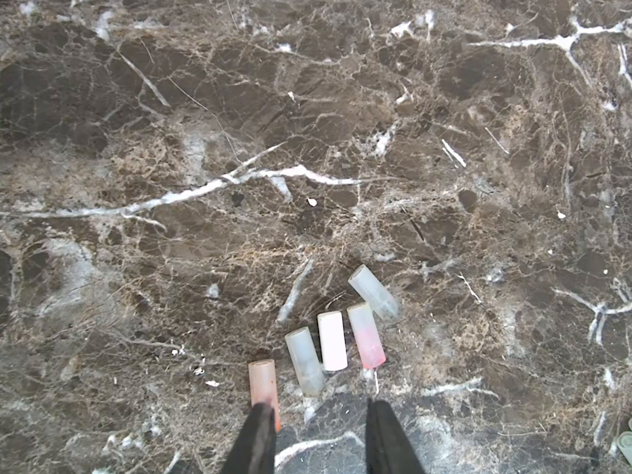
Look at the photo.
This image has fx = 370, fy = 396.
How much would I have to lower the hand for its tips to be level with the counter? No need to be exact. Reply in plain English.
I'd estimate 5 in.
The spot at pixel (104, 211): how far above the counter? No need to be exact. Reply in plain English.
It's 0 in up.
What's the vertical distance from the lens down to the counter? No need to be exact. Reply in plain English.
The camera is at 9 in.
